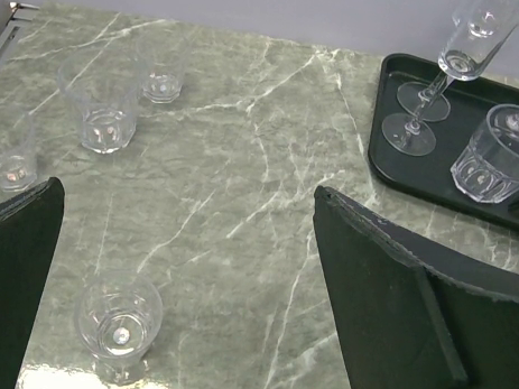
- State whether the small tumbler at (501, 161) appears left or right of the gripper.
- Should be right.
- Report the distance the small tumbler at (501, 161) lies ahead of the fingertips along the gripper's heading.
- About 0.193 m along the axis.
